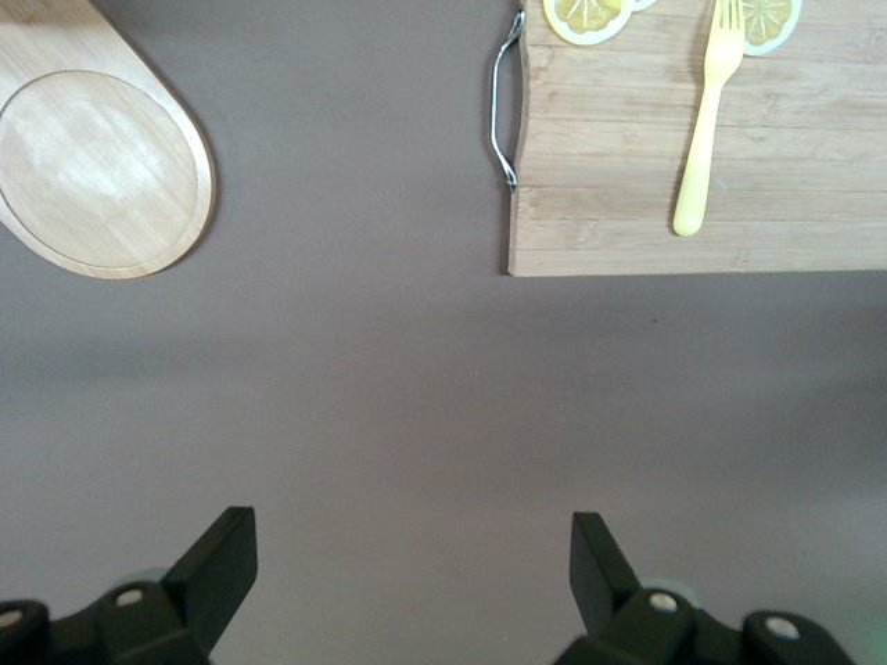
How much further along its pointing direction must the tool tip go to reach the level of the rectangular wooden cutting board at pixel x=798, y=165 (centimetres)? 25.4 centimetres forward.
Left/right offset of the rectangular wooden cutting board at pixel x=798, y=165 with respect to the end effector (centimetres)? 27.5 centimetres right, roughly.
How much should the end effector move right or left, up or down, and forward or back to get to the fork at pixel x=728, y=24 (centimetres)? It's 19.7 centimetres right, 25.4 centimetres up and 21.3 centimetres forward.
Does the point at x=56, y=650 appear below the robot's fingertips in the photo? Yes.
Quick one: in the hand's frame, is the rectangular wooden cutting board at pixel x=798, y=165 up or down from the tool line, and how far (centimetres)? Should be 17.1 centimetres up.
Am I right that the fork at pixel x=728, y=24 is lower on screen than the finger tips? No.
